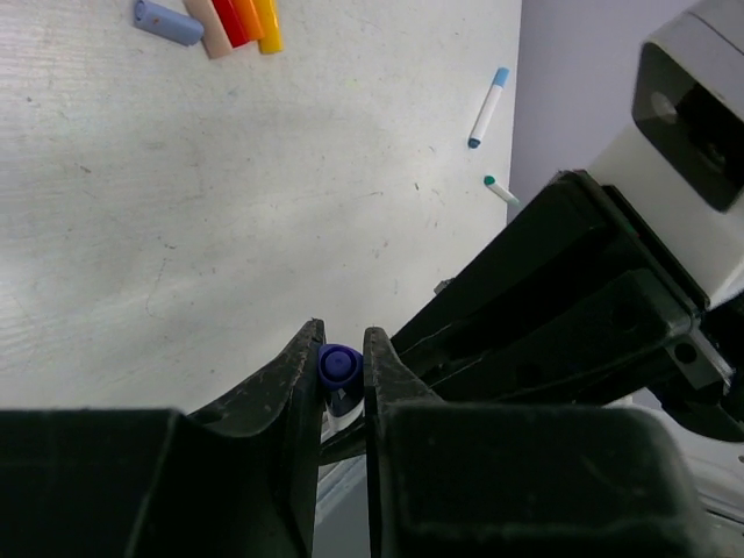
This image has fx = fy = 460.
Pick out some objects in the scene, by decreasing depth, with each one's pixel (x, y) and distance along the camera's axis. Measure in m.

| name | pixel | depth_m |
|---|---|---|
| blue marker | [480, 127] | 0.541 |
| blue cylinder | [144, 23] | 0.214 |

